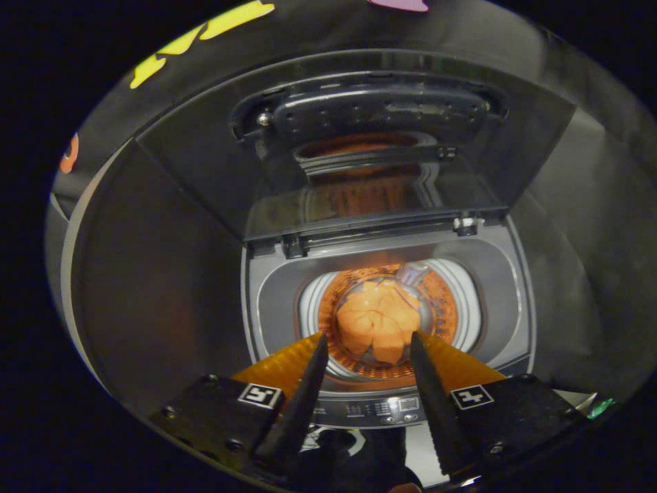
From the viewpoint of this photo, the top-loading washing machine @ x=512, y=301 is 18.7 cm away.
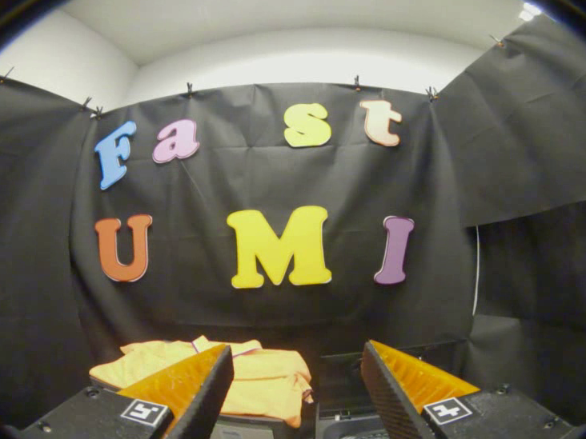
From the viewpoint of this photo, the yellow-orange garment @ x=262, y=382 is 36.1 cm away.
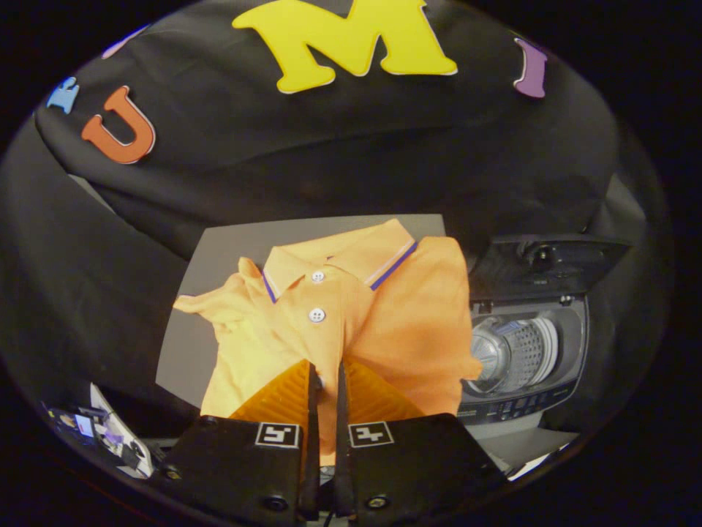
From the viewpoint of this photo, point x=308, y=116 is 37.8 cm away.
